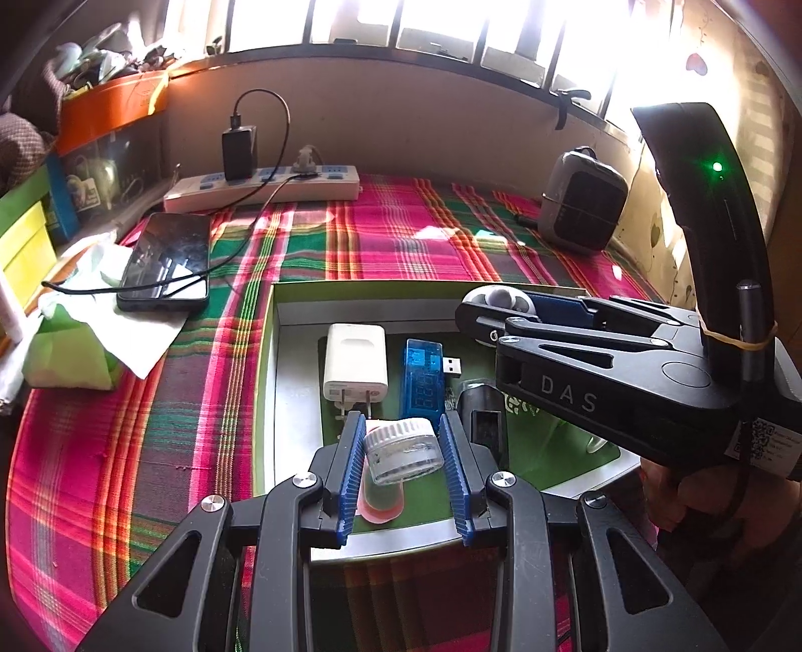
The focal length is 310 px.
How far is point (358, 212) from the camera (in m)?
0.323
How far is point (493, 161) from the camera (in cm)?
46.0
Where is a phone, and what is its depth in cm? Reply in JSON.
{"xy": [174, 240], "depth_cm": 21.4}
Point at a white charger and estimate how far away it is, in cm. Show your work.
Position in the image: (355, 374)
Edges: (324, 369), (386, 372)
Size in the image = √((386 - 324)² + (372 - 369)²) = 62 px
True size ≈ 3.2 cm
Depth = focal length · true size / size in the image = 310 · 3.2 / 62 = 16.0 cm
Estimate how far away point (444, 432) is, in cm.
10.5
